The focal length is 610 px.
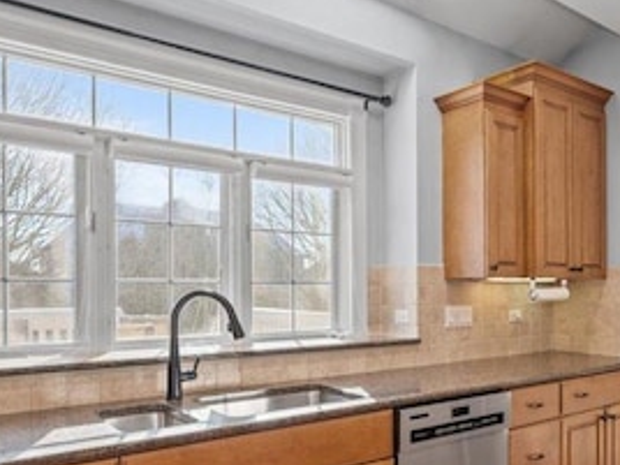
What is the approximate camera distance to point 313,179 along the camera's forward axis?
10.4ft

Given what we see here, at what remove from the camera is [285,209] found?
3.11 m

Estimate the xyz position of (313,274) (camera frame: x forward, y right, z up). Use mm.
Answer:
(3168, 44, -227)

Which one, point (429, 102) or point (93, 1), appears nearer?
point (93, 1)

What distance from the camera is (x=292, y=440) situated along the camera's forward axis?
1.94m

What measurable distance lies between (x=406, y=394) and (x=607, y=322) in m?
1.69

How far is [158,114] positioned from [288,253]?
85 cm

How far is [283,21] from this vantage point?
2809 millimetres

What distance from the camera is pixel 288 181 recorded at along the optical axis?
10.2 feet

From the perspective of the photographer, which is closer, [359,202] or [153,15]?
[153,15]

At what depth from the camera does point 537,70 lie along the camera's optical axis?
3066 mm

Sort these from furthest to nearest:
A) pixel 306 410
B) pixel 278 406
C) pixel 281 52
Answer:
1. pixel 281 52
2. pixel 278 406
3. pixel 306 410

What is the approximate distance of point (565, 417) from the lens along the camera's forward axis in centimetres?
266

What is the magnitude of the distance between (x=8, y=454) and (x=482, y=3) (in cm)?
291

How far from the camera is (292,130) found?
318 cm

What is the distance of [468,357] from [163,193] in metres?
1.75

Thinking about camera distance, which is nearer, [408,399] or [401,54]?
[408,399]

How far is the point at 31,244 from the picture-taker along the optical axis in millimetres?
2532

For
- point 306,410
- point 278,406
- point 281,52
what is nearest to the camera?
point 306,410

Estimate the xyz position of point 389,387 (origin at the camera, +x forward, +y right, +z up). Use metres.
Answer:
(2.45, 0.34, -0.65)

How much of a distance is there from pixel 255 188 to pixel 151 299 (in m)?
0.71

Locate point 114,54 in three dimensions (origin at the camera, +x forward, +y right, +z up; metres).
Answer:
(2.72, -0.75, 0.70)

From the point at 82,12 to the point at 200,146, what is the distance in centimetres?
65
